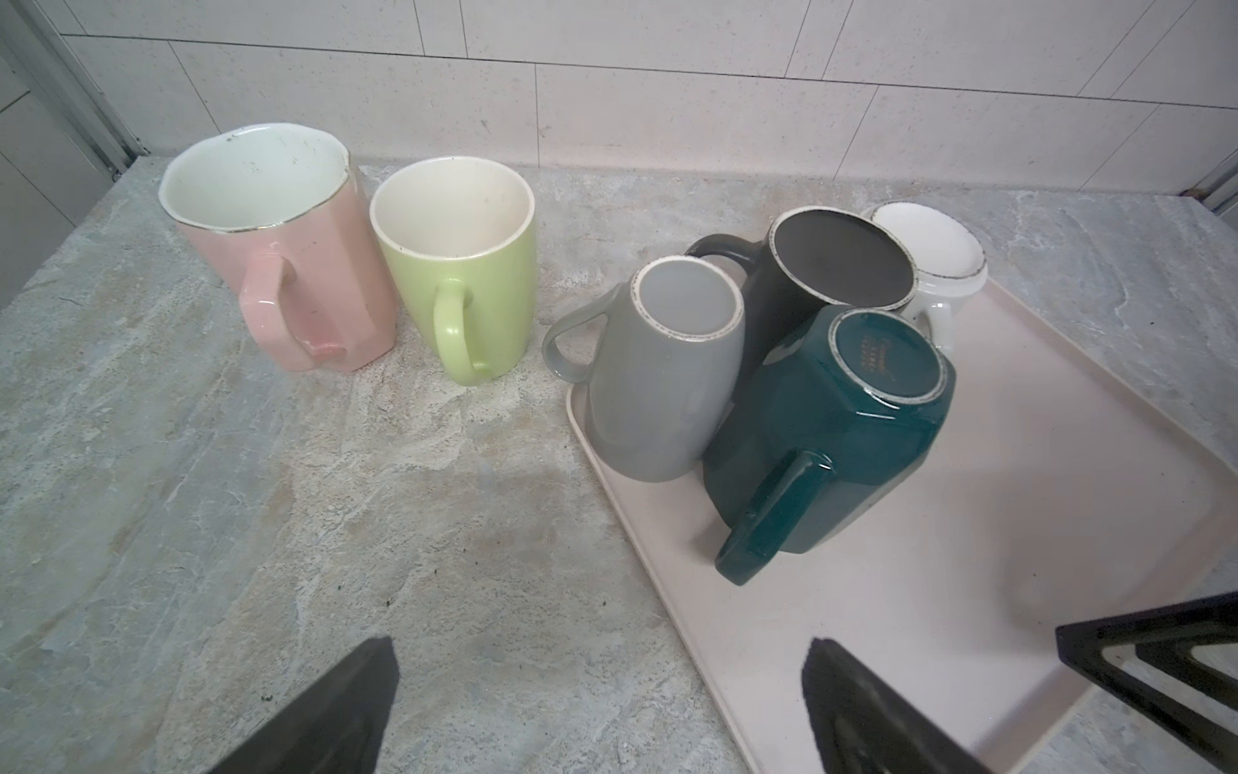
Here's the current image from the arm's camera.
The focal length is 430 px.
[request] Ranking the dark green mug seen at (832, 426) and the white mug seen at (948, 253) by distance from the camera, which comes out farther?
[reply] white mug
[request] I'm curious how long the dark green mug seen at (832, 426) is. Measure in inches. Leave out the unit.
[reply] 5.0
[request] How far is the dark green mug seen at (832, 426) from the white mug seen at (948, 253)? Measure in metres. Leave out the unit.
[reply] 0.179
